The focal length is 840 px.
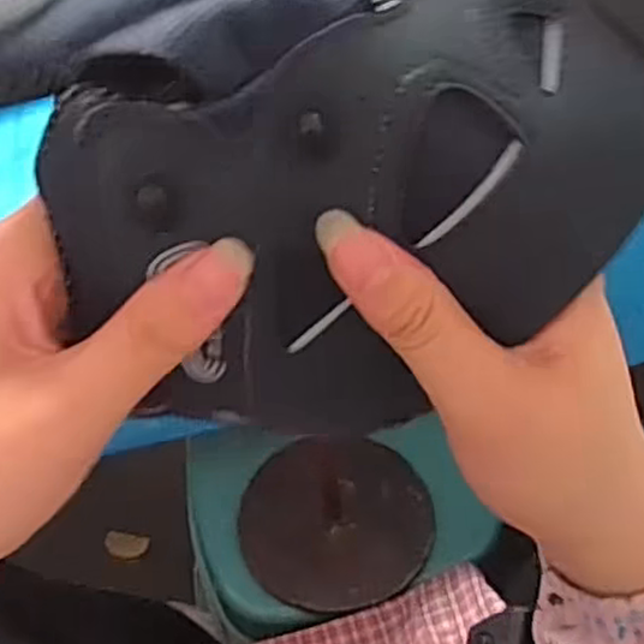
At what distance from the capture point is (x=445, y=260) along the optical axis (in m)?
0.22

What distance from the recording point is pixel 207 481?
77.7cm

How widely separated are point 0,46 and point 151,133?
41mm

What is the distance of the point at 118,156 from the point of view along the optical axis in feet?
0.61

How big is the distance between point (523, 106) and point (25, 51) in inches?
4.59

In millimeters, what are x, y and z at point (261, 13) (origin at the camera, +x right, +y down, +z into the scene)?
(-14, -70, 189)

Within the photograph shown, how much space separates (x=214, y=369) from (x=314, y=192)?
0.06 meters

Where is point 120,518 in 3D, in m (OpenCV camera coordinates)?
(-0.290, 0.281, 1.216)

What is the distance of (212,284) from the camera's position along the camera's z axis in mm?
199

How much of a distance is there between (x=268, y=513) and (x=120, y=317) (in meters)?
0.57

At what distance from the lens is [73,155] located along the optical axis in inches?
7.43

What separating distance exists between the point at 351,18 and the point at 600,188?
0.07 m

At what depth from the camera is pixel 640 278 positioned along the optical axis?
0.68 metres

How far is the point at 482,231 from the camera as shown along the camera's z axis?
21.2 cm

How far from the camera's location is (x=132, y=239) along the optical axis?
0.20m

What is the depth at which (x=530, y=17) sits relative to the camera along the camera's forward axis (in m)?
0.21

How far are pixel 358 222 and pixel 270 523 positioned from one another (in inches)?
22.46

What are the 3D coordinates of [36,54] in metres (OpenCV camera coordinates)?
(-0.065, -0.061, 0.188)
